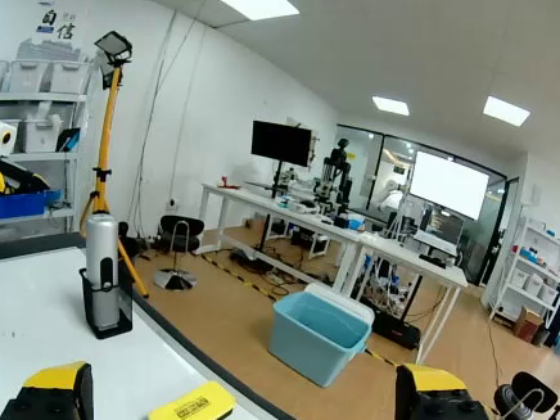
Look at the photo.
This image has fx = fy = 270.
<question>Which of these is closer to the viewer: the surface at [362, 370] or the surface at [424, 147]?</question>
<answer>The surface at [362, 370]</answer>
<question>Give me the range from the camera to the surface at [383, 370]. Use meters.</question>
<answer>1.5 m</answer>
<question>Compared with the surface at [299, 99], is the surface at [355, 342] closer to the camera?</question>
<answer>Yes</answer>
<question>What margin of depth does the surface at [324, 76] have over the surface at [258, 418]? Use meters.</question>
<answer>3.7 m</answer>
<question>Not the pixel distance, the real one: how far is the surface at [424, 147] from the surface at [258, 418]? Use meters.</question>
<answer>5.8 m</answer>
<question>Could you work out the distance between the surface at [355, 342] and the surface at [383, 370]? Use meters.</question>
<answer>0.4 m</answer>
